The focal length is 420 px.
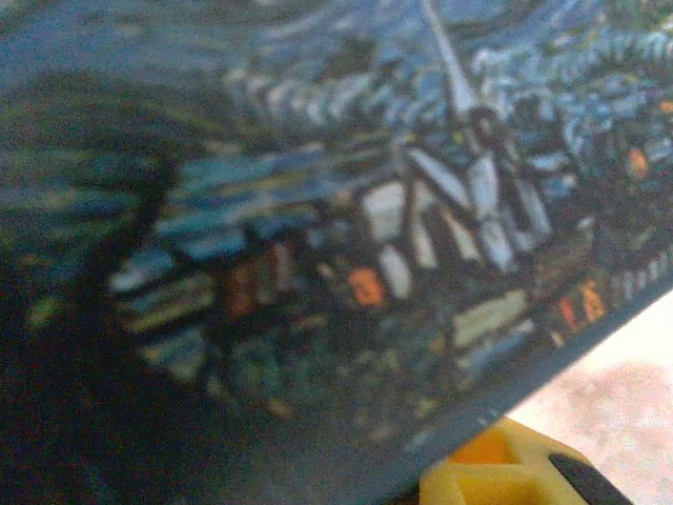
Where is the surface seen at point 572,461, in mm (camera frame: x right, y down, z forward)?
(36, 30, 60)

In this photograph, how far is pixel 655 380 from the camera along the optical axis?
18.0 cm

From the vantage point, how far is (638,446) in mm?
173

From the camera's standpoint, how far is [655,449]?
0.583 feet

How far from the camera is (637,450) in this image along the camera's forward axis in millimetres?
173

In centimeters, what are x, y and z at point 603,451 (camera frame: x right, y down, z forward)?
(11.0, 7.8, 16.4)

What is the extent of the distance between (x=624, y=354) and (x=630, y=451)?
1.60 inches

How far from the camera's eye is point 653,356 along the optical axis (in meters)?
0.18

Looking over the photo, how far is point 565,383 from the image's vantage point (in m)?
0.16

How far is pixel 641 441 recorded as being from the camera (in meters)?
0.17

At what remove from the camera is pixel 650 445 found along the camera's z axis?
176 millimetres

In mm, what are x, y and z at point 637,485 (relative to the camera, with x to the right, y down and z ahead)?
(129, 96, 172)

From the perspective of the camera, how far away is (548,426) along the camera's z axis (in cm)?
15.2
